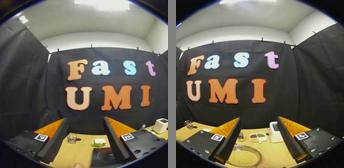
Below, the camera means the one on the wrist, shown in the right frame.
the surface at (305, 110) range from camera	73.8 cm.
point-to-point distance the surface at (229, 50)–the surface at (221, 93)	65.2 cm.
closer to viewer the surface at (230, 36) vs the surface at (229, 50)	The surface at (229, 50).
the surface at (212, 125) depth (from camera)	67.1 cm.
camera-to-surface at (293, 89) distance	90.8 cm.
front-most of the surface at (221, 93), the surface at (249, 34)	The surface at (221, 93).
